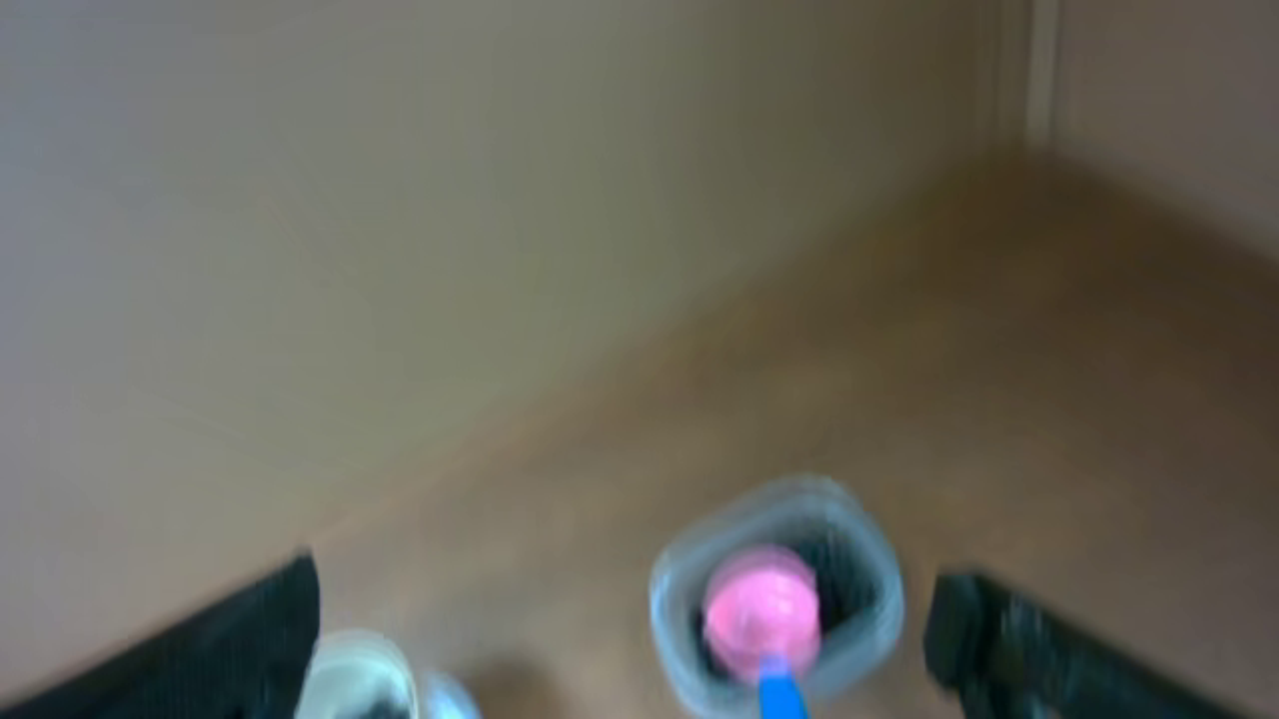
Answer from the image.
* **the pink scoop grasp width:** 74 millimeters
